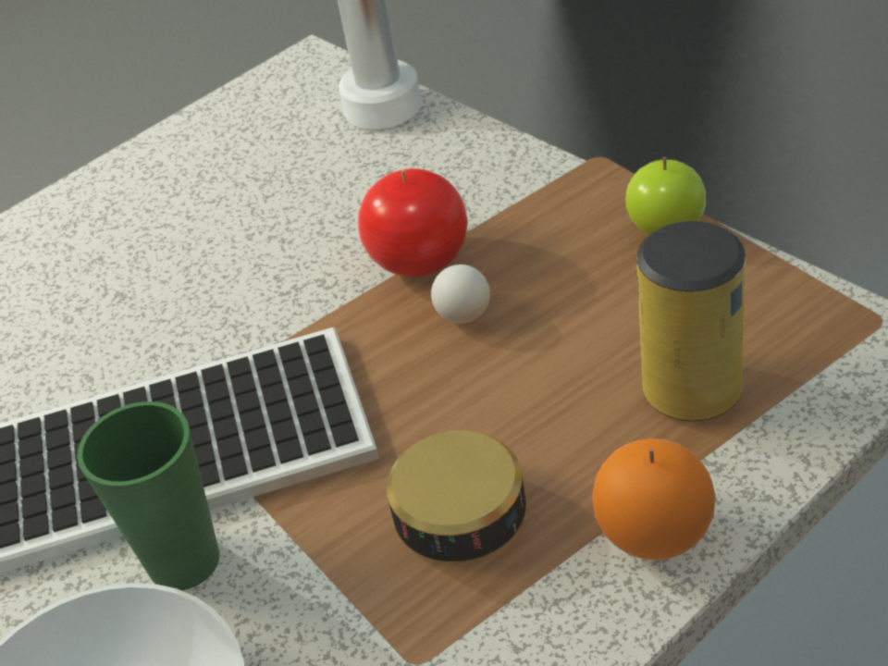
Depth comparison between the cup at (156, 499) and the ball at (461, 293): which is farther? the ball
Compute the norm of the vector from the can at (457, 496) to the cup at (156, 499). 18.0 cm
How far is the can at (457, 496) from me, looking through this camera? 81.7 cm
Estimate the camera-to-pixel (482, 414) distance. 91.4 cm
